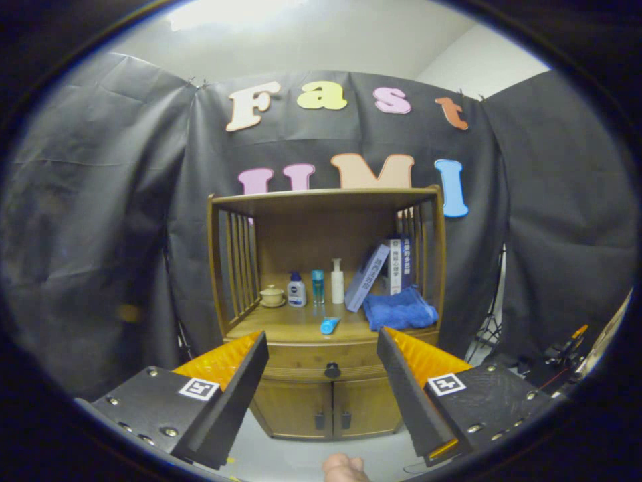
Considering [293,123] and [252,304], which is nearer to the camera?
[252,304]

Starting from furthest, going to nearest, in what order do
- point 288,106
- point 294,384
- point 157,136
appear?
point 288,106, point 157,136, point 294,384

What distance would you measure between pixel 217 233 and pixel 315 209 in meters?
0.325

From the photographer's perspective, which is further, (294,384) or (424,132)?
(424,132)

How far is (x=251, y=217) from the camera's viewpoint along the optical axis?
76.1cm

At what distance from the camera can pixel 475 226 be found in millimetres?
837

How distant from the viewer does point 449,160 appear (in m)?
0.851

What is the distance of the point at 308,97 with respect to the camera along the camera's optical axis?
2.732 ft

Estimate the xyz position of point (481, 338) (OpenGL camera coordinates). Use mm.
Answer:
(1006, -685, -961)

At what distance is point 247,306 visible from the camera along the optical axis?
665 mm

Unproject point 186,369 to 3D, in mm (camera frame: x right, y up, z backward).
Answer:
(-68, -73, -75)

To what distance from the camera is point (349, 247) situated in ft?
2.665

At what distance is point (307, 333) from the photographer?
0.506 metres

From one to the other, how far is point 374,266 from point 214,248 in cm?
44.8

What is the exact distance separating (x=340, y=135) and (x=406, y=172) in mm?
335

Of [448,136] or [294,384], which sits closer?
[294,384]

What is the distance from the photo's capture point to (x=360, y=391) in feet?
1.441

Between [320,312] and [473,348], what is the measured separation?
1.146 meters

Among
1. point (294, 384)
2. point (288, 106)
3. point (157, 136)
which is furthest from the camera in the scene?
point (288, 106)

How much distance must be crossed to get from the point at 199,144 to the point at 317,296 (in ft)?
2.944

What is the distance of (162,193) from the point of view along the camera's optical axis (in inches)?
27.28

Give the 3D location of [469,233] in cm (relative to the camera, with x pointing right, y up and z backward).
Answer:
(68.3, 4.5, -84.1)

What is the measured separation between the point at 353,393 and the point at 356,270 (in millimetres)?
504
